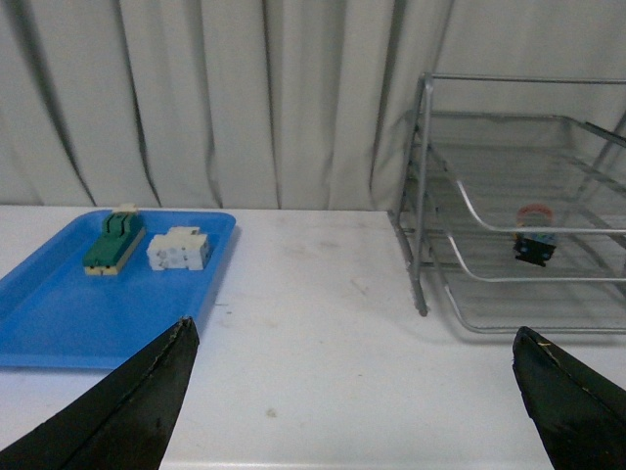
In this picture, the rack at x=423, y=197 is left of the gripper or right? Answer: right
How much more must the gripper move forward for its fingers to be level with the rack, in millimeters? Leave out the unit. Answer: 390
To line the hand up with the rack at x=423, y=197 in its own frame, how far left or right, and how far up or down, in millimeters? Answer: right: 135; down: 135
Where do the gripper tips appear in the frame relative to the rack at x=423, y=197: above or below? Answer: below
